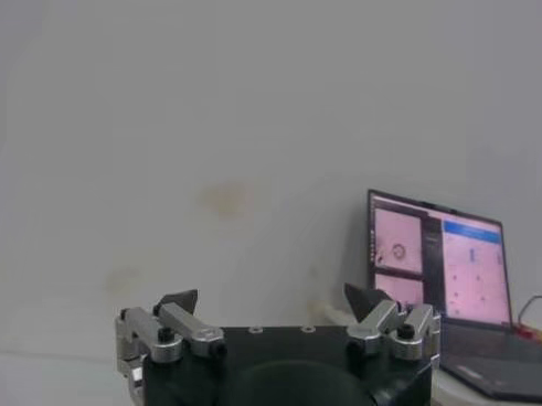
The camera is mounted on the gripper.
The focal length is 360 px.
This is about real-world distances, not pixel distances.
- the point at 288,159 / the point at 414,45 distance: 40.1 cm
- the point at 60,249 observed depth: 61.4 cm
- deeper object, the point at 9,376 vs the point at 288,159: The point at 288,159
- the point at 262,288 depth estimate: 72.5 cm
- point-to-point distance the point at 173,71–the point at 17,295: 48.1 cm
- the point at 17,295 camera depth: 59.2 cm
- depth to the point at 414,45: 83.3 cm
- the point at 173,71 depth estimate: 67.6 cm
